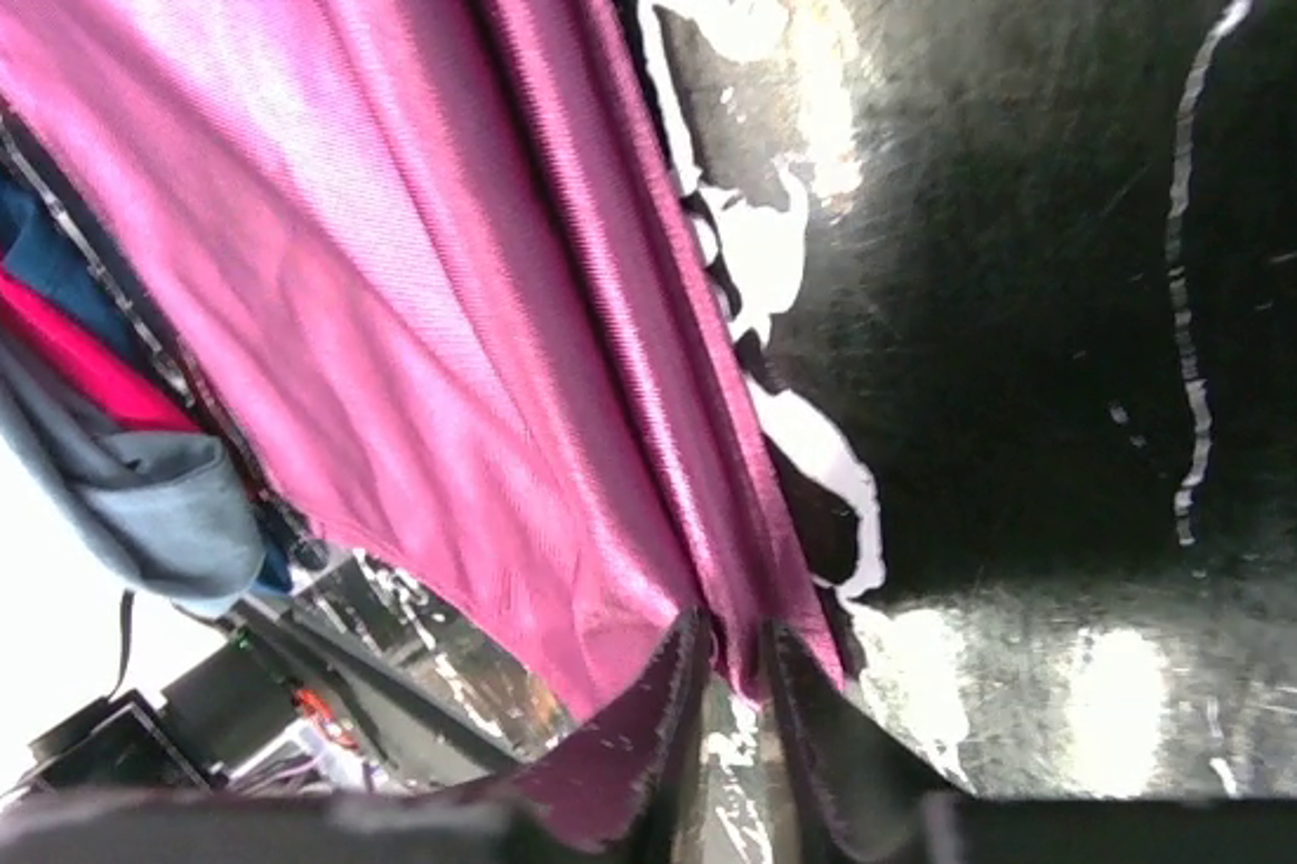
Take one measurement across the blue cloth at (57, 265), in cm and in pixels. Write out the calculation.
Physical size ≈ 2.0 cm
Opposite edges: (29, 287), (76, 252)
Size in pixels = √((76 − 29)² + (287 − 252)²) = 59 px
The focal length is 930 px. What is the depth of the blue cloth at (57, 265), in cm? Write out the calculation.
Distance from the camera = focal length × physical size ÷ size in pixels = 930 × 2.0 ÷ 59 = 31.5 cm
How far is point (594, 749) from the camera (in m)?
0.09
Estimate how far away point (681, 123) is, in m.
0.11
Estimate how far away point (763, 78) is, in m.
0.10
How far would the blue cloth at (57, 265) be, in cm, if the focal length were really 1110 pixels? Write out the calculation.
Distance from the camera = focal length × physical size ÷ size in pixels = 1110 × 2.0 ÷ 59 = 37.6 cm
